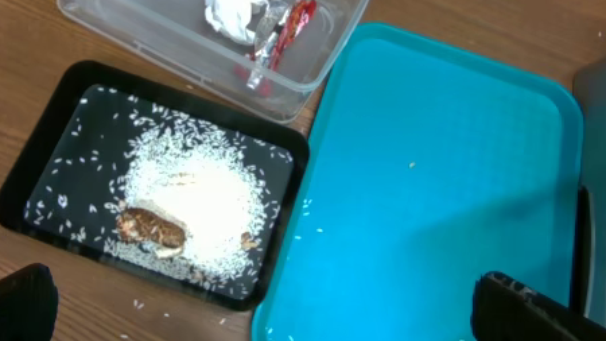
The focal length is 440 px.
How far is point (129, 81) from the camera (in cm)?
48.4
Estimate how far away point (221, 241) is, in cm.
44.1
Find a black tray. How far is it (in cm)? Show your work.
Pixel: (90, 80)
Opposite edges: (30, 137), (284, 227)
Size in pixels = √((284 - 30)² + (227 - 137)²) = 269 px
Real size ≈ 27.9 cm
Distance = focal length · real size / size in pixels = 440 · 27.9 / 269 = 45.6 cm
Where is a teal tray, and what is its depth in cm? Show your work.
Pixel: (436, 198)
Opposite edges: (300, 191), (570, 275)
Size in pixels = √((570 - 300)² + (275 - 191)²) = 283 px
Real size ≈ 30.5 cm
Distance = focal length · real size / size in pixels = 440 · 30.5 / 283 = 47.4 cm
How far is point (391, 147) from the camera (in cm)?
49.5
